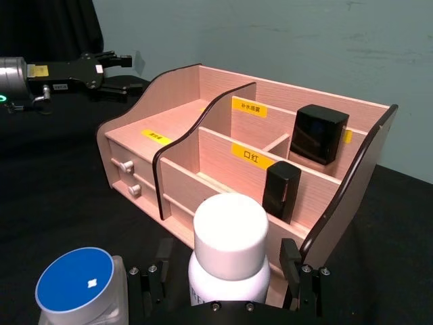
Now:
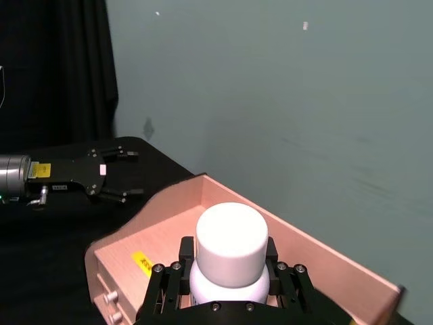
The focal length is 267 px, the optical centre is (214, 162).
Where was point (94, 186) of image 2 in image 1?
[93, 82]
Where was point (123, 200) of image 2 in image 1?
[124, 92]
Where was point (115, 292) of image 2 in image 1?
[130, 162]
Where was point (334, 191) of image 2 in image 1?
[327, 68]
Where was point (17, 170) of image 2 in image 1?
[15, 69]
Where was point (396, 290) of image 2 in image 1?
[388, 107]
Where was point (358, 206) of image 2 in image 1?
[352, 77]
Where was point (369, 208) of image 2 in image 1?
[362, 75]
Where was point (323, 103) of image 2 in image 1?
out of view
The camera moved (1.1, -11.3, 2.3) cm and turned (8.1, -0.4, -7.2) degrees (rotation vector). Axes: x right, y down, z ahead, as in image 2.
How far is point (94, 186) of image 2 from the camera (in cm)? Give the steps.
Match in image 1: (93, 82)
Lens distortion: small
Corrected for the turn = (93, 82) rotated by (-8.1, 0.4, 7.2) degrees = (108, 108)
Shift in y = 108 - 186 = -78 px
Pixels from centre = 108 - 162 = -54 px
Depth = (focal length * move down - pixels from centre * move ahead) / shift = (267 * (-11.3) - (-54) * 2.3) / (-78) = (-3017.1 - (-124.2)) / (-78) = -2892.9 / (-78) = 37.1 cm
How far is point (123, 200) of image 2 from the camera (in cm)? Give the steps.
Match in image 1: (124, 92)
Lens distortion: small
Corrected for the turn = (124, 92) rotated by (-8.1, 0.4, 7.2) degrees = (135, 121)
Shift in y = 121 - 200 = -79 px
Pixels from centre = 121 - 162 = -41 px
Depth = (focal length * move down - pixels from centre * move ahead) / shift = (267 * (-11.3) - (-41) * 2.3) / (-79) = (-3017.1 - (-94.3)) / (-79) = -2922.8 / (-79) = 37.0 cm
